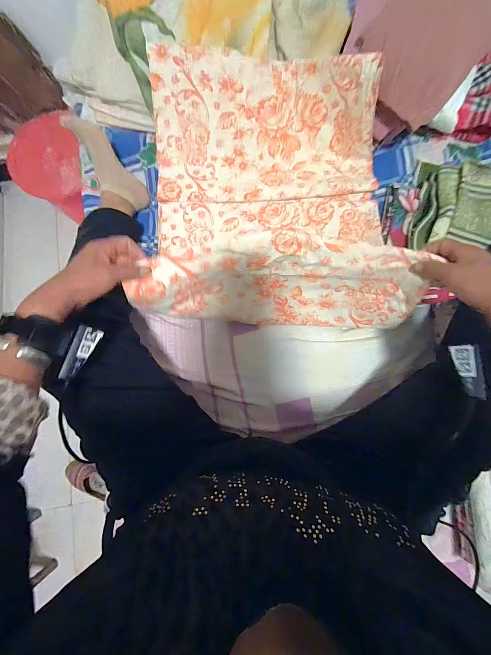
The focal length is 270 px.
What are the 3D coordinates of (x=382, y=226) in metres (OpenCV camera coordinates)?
(0.301, -0.223, 0.585)

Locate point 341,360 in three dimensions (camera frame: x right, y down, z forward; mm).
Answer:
(197, 68, 547)

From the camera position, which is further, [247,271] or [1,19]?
[1,19]

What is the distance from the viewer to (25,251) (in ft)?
4.14

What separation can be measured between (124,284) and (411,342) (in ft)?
1.71

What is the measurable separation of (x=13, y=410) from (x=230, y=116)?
2.111ft

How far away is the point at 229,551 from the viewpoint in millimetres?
190

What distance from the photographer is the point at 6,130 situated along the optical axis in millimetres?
1012

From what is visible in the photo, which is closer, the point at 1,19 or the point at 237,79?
the point at 237,79

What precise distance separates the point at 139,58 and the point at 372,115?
48.3cm

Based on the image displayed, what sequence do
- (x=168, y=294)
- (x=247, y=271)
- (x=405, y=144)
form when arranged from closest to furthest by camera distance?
(x=168, y=294)
(x=247, y=271)
(x=405, y=144)

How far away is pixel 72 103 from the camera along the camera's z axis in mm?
703

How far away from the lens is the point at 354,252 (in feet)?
1.32

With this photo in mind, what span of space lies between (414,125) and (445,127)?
5.11 inches

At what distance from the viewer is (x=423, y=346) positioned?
531 millimetres

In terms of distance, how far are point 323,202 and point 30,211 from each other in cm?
144.9

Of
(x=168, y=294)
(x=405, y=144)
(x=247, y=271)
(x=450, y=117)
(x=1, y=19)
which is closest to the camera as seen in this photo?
(x=168, y=294)

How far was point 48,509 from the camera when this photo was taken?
36.91 inches

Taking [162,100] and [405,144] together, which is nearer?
[162,100]

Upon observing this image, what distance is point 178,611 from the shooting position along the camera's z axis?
157 mm

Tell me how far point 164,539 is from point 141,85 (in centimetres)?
78.3

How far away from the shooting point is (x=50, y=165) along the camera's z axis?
3.010 feet

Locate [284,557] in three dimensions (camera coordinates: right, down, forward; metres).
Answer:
(0.028, 0.166, 0.193)
